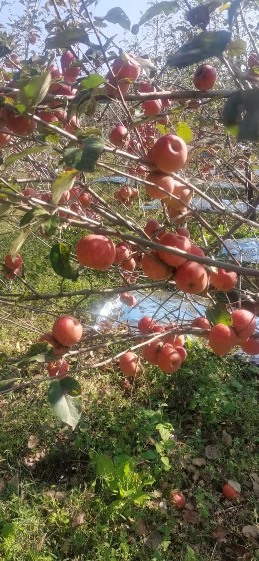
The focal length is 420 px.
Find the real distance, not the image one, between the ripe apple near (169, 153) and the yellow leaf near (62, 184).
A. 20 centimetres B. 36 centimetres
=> A. 20 centimetres
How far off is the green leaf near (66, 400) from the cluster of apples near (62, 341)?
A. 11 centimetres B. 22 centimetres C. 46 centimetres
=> B. 22 centimetres
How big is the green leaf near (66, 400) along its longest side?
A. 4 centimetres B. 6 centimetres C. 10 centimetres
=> C. 10 centimetres
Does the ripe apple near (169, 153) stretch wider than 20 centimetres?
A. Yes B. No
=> B. No
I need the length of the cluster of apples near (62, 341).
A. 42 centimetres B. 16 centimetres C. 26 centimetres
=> B. 16 centimetres
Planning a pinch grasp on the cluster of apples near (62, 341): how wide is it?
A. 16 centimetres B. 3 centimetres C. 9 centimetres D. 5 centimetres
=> C. 9 centimetres
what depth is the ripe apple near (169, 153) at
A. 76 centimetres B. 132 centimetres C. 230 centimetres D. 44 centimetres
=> A. 76 centimetres
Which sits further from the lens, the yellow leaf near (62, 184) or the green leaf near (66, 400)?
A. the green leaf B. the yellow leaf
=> A. the green leaf
